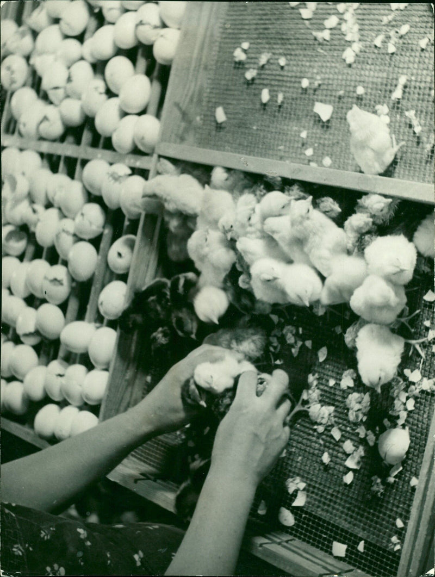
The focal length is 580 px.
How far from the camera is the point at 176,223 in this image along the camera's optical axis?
971mm

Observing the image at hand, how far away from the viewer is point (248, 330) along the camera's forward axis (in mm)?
906

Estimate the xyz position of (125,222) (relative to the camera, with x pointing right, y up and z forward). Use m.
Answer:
(-0.17, 0.12, 1.07)

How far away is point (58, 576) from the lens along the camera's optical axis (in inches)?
31.5

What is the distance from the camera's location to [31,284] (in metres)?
1.14

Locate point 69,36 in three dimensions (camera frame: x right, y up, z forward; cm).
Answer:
(-29, 49, 113)

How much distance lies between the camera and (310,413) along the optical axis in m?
0.88

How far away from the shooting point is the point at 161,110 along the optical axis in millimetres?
1074

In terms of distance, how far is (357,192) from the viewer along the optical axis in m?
0.83

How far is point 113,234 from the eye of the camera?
1096 mm

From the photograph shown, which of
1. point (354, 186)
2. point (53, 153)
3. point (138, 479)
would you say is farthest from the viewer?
point (53, 153)

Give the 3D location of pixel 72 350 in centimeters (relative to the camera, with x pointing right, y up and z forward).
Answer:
(-27, -12, 108)

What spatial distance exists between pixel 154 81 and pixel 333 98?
13.8 inches

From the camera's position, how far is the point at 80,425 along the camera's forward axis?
1.04 meters

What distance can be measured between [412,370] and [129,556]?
1.58 ft

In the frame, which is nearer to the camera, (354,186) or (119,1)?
(354,186)

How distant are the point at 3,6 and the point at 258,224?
0.72 metres

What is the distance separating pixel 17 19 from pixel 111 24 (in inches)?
9.0

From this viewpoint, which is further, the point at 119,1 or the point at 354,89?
the point at 119,1

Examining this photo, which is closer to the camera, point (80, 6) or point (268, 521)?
point (268, 521)

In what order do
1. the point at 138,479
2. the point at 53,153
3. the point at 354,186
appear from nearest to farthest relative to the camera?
the point at 354,186 → the point at 138,479 → the point at 53,153

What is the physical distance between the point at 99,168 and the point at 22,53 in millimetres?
330

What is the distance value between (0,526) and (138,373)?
1.04ft
